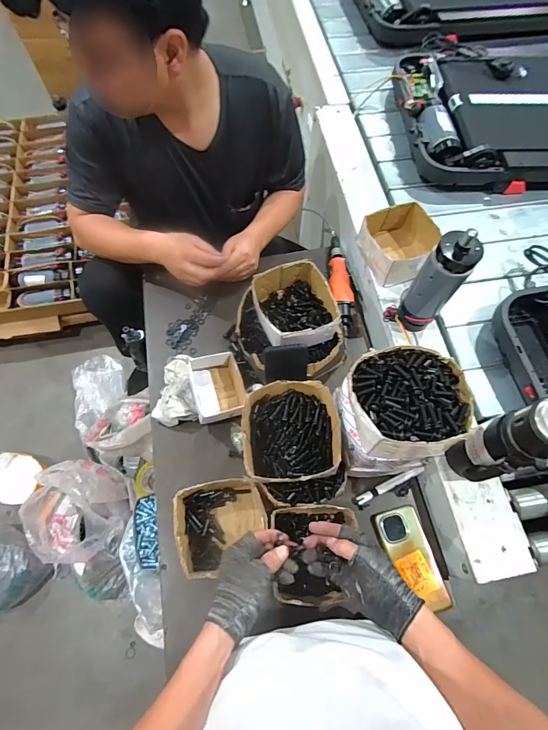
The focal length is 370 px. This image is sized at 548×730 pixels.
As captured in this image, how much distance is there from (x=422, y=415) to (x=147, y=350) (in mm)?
585

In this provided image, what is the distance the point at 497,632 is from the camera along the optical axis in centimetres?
118.7

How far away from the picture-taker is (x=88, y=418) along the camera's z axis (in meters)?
1.308

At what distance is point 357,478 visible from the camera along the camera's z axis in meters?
0.685

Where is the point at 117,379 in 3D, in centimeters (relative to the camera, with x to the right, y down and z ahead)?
(-56.6, 5.3, 132.1)

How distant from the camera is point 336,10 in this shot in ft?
4.003

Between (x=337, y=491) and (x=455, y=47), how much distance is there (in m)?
1.239

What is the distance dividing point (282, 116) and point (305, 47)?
62.4 cm

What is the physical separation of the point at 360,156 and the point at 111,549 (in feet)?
4.371

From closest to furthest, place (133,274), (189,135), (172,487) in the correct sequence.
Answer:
(172,487)
(189,135)
(133,274)

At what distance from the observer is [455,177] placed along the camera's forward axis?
868 mm

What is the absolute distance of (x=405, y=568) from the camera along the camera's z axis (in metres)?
0.620

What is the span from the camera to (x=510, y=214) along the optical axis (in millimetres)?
870

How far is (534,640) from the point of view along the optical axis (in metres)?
1.172

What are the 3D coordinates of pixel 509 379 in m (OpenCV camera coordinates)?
(0.454, 0.028, 0.703)

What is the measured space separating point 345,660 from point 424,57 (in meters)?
1.355

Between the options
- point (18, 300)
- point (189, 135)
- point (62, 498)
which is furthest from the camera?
point (18, 300)

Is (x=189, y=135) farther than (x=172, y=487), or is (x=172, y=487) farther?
(x=189, y=135)

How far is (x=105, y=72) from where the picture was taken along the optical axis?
595mm

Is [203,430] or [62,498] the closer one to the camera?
[203,430]

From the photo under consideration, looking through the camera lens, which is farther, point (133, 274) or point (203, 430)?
point (133, 274)

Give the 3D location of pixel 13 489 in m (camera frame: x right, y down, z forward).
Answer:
(-0.922, 0.439, 1.291)

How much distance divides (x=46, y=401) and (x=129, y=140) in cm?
107.4
